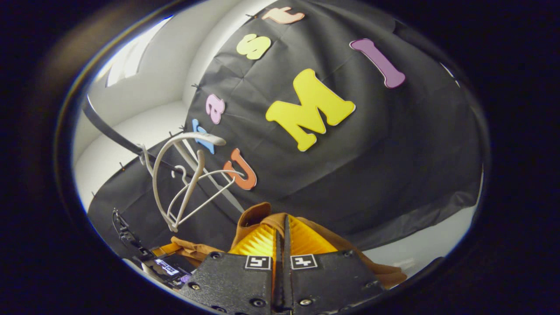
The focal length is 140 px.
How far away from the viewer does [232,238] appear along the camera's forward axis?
91.9 centimetres

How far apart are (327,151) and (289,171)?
0.232 metres

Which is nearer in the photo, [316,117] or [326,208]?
[316,117]

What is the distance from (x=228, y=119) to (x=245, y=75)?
12.96 inches

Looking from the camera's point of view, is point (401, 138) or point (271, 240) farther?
point (401, 138)

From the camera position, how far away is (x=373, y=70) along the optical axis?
355 mm

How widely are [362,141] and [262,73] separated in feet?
2.007

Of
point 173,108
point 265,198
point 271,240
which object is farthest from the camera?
point 173,108

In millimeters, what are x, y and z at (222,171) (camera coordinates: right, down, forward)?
(-403, 83, 908)

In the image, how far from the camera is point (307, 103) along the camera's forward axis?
0.541 m

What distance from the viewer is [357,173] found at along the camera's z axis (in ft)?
1.854

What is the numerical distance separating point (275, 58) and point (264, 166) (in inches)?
26.47

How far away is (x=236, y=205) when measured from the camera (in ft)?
3.291

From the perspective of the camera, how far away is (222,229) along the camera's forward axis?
0.923 meters

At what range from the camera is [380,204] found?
1.853 feet

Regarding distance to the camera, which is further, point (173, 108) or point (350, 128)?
point (173, 108)

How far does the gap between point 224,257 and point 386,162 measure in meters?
0.653

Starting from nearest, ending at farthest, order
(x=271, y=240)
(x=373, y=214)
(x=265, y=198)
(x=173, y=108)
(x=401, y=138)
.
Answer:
1. (x=271, y=240)
2. (x=401, y=138)
3. (x=373, y=214)
4. (x=265, y=198)
5. (x=173, y=108)

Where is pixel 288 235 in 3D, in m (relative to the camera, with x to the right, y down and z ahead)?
(0.006, 0.070, 0.102)

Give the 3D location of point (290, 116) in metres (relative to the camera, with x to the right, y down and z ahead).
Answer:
(0.040, -0.226, 0.601)

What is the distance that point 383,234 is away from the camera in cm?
59.8

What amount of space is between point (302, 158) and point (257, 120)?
0.323m

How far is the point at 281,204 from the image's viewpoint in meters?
0.829
